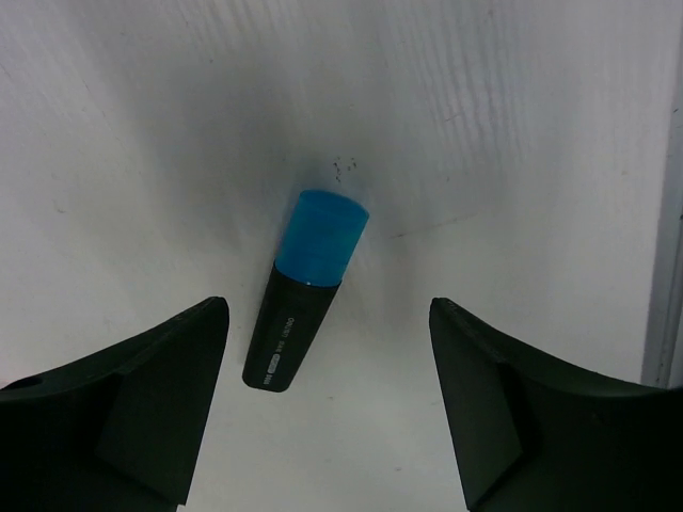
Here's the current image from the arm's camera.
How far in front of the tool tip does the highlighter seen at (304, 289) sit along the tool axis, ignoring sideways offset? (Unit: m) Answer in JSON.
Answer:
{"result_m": 0.01}
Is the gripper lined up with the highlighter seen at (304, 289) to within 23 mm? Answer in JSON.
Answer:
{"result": true}
